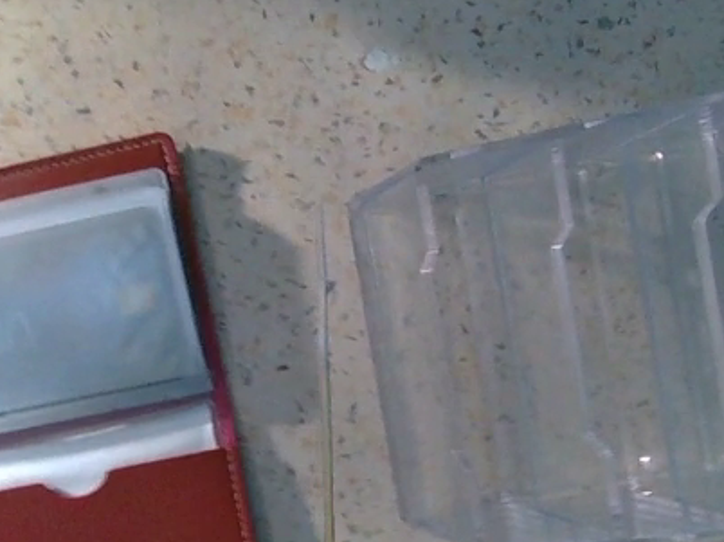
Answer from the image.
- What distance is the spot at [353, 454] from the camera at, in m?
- 0.219 metres
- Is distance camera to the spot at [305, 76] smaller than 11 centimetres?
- nope
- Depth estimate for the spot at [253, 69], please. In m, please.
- 0.228 metres
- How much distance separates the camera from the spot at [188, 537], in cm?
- 21.1 centimetres
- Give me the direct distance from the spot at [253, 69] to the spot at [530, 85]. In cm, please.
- 8.7 centimetres
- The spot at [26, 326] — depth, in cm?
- 20.9 centimetres
